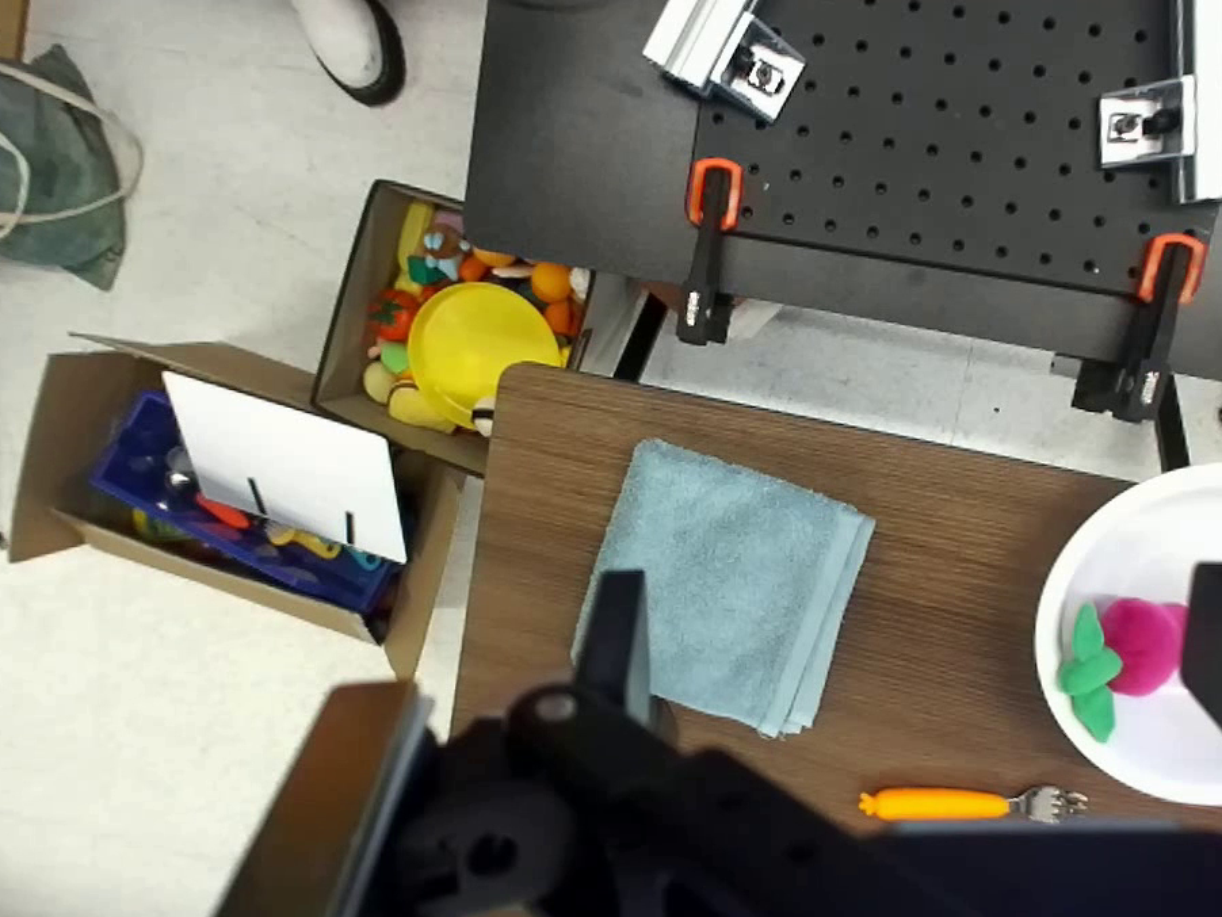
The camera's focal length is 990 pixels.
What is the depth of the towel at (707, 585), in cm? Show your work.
True span ≈ 16.6 cm
Opposite edges: (600, 550), (838, 629)
Apparent span = √((838 - 600)² + (629 - 550)²) = 251 px
Depth = focal length × true span / apparent span = 990 × 16.6 / 251 = 65.5 cm
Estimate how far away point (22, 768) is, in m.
1.573
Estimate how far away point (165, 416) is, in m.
1.264
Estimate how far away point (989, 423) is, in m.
1.300
